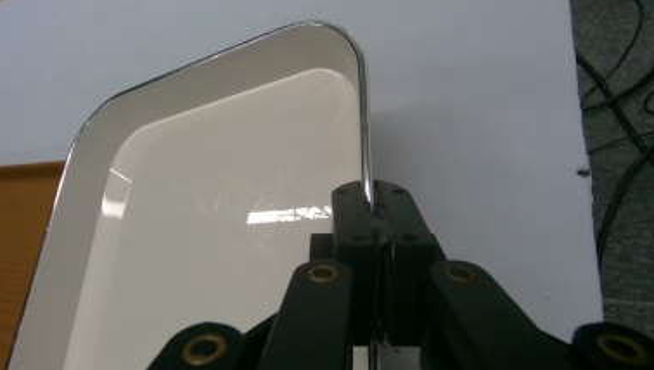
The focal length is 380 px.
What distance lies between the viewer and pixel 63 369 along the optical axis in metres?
0.155

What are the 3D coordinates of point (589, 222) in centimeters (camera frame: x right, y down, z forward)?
(8.3, 1.2, 11.6)

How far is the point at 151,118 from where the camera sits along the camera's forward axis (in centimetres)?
18.5

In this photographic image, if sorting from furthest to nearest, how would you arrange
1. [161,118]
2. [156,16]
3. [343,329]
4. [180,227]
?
[156,16] > [161,118] > [180,227] > [343,329]

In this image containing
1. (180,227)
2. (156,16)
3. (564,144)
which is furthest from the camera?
(156,16)

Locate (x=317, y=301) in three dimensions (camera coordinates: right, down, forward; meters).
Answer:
(-0.002, 0.019, 0.062)

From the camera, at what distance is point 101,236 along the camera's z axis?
0.178 meters

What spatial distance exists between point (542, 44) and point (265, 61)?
0.360ft

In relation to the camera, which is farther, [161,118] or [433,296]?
[161,118]

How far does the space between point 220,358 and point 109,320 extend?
0.132 m

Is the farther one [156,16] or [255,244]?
[156,16]

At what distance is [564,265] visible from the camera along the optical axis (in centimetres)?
11.4

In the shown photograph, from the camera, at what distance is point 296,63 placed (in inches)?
5.79

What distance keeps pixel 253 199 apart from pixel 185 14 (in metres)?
0.187

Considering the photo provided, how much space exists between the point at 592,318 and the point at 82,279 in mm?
199

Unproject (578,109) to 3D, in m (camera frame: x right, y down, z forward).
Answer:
(0.089, -0.027, 0.131)

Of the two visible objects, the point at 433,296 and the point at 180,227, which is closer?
the point at 433,296

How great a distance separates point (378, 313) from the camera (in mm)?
78

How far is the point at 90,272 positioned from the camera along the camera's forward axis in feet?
0.569

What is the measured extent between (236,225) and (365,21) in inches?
4.80

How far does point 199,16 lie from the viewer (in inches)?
10.06

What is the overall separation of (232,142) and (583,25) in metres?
1.116

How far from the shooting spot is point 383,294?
0.077 metres
